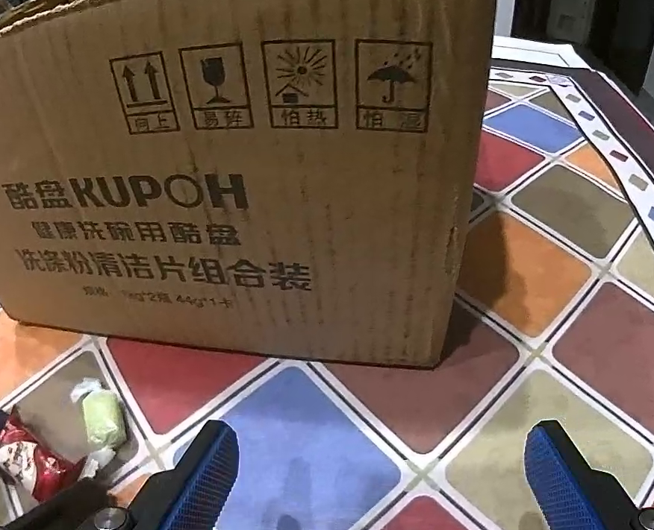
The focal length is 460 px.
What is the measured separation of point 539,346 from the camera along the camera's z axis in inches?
7.42

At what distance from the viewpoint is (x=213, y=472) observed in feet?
0.324

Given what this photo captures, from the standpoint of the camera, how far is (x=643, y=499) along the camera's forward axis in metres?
0.130

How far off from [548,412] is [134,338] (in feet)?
0.615

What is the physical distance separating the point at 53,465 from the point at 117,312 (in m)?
0.073

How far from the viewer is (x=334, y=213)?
5.13 inches

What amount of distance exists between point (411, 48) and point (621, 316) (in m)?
0.179

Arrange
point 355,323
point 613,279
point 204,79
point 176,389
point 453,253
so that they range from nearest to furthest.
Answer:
point 204,79 < point 453,253 < point 355,323 < point 176,389 < point 613,279

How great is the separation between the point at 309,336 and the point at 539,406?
3.86 inches

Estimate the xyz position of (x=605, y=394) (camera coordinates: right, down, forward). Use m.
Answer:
(0.119, 0.055, 0.166)

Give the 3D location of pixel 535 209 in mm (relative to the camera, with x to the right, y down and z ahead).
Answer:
(125, -36, 257)

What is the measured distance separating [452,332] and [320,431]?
0.074m

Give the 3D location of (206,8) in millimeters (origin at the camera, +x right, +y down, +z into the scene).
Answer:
(-29, -59, 92)

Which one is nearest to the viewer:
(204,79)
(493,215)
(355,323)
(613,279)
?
(204,79)

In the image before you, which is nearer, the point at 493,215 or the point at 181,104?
the point at 181,104

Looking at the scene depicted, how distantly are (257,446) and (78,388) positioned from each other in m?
0.097

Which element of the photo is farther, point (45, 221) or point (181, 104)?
point (45, 221)

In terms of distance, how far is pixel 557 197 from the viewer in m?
0.265

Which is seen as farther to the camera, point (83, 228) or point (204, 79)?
point (83, 228)

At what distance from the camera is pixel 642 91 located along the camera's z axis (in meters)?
2.066

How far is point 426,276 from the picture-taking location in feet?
0.466

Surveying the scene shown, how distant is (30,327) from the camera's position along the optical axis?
22.1cm

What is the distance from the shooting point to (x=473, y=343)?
19.3 centimetres
